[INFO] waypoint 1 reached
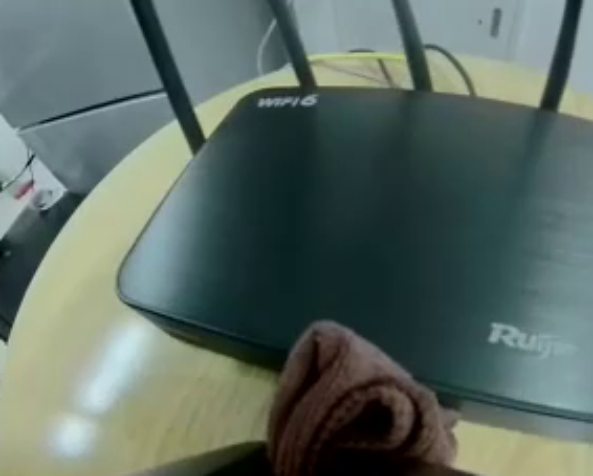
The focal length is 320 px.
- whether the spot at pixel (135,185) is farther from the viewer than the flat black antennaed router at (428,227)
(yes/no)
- yes
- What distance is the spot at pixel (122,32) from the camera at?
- 39.6 centimeters
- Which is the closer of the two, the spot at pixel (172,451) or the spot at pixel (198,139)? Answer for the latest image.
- the spot at pixel (172,451)
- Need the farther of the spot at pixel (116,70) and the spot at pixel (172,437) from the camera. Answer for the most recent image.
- the spot at pixel (116,70)
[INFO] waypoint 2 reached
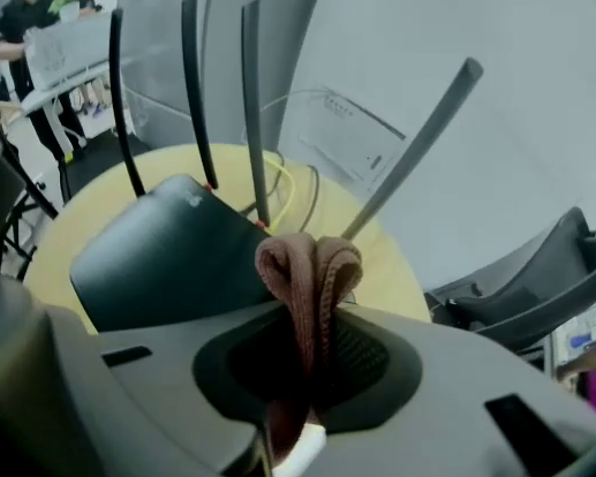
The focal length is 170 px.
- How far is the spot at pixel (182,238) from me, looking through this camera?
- 14.7 centimeters
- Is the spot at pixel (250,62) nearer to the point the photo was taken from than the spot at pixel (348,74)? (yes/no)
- yes
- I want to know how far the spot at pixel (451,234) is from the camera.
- 42.6 centimeters
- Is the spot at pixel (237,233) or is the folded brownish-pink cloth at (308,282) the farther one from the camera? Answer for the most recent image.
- the spot at pixel (237,233)
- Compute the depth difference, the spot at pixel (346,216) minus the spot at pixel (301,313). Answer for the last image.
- 18.3 centimeters
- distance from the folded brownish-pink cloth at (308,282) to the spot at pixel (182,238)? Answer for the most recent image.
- 12.6 centimeters
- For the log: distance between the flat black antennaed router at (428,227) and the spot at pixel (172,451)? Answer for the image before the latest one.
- 15.0 centimeters
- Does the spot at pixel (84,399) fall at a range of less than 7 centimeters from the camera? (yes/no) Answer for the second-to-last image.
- no
